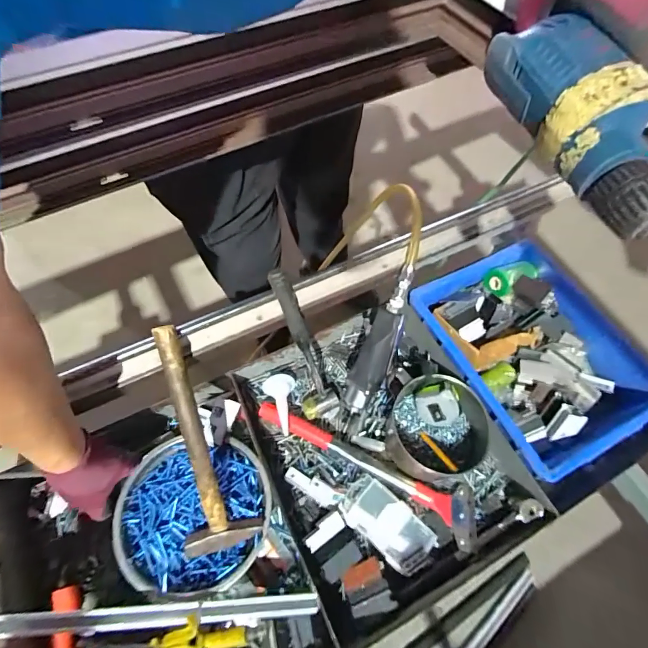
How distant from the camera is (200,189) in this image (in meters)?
0.567

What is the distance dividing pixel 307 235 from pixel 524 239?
0.545 meters

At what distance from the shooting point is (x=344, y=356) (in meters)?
0.698

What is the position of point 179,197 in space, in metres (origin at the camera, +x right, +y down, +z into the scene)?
(-0.220, -0.192, 0.583)

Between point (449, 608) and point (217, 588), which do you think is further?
point (449, 608)

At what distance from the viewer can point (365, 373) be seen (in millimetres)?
592

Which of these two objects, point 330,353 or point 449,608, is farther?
point 449,608

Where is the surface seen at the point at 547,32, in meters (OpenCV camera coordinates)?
(0.163, -0.213, 0.280)

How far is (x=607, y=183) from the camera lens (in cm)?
24.3

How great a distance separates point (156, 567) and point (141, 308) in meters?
0.950

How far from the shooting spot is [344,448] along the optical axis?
1.983 ft

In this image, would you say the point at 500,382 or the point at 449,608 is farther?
the point at 449,608

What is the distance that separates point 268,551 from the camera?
558mm

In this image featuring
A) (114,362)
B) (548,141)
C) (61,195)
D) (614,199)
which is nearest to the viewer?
(614,199)

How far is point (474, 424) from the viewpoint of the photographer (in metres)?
0.592

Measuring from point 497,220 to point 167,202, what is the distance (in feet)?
1.721

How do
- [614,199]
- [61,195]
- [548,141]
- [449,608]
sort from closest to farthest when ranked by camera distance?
[614,199] → [548,141] → [61,195] → [449,608]

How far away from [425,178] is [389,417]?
1.292 meters

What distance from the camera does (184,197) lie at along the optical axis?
58.2 cm

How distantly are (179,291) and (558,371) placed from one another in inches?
45.31

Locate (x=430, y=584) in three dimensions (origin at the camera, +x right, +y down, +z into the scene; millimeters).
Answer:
(153, 373, 548)

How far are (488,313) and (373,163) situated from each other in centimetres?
115.7

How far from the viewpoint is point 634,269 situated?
4.948ft
